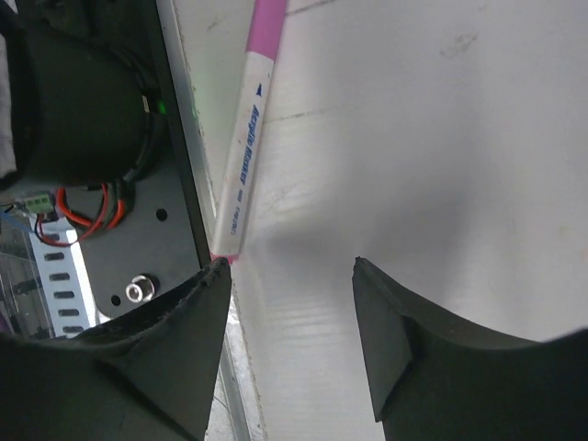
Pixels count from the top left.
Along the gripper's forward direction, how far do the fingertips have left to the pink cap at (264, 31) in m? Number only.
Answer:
0.069
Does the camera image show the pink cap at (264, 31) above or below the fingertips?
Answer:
above
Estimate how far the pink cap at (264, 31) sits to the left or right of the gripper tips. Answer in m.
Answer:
left: 0.011
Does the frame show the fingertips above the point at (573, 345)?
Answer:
yes
